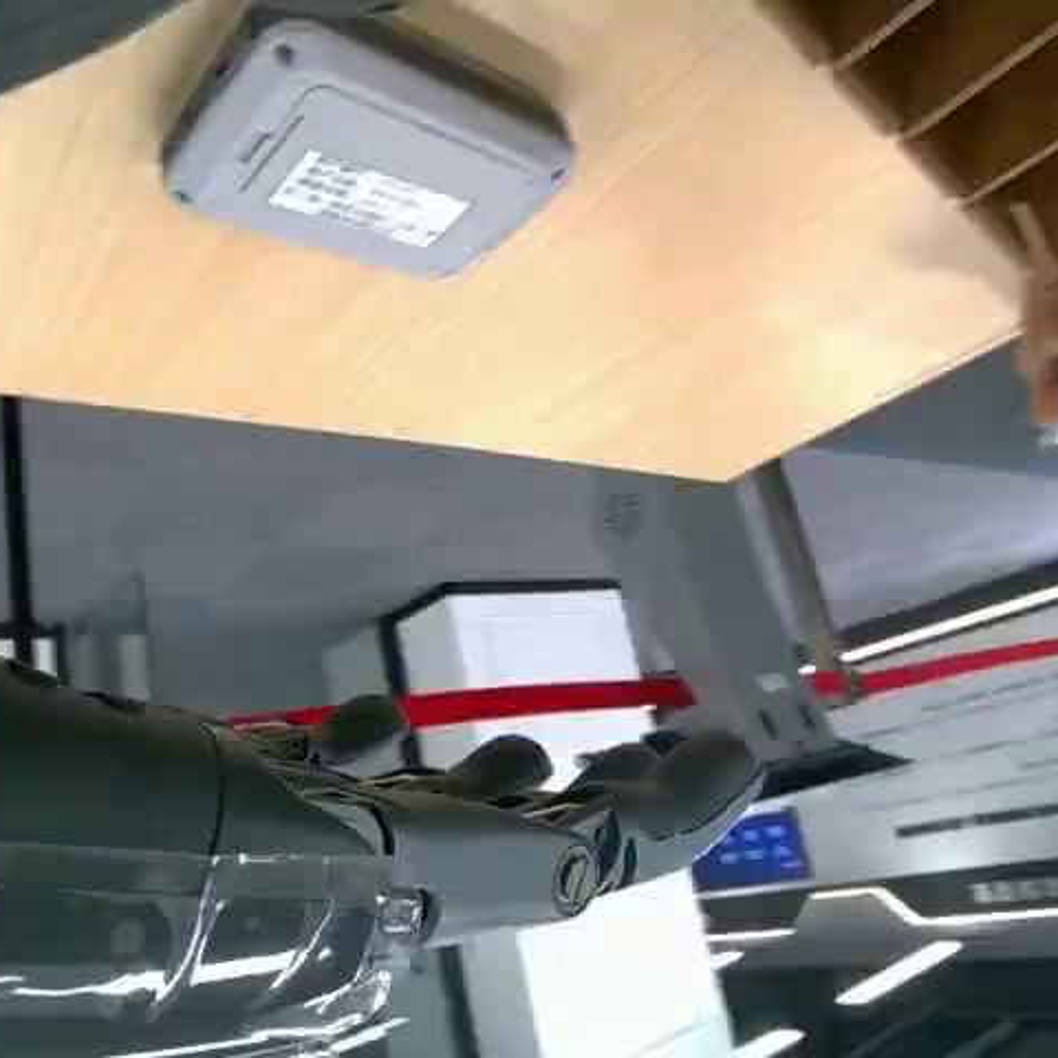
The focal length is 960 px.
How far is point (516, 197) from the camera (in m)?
0.33
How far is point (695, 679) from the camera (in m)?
1.54
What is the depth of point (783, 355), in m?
0.60
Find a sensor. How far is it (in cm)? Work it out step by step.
Pixel: (366, 144)
Edges: (196, 89), (557, 192)
Size in the image = √((557 - 196)² + (192 - 89)²) = 375 px
True size ≈ 12.3 cm
Depth = focal length × true size / size in the image = 960 × 12.3 / 375 = 31.5 cm
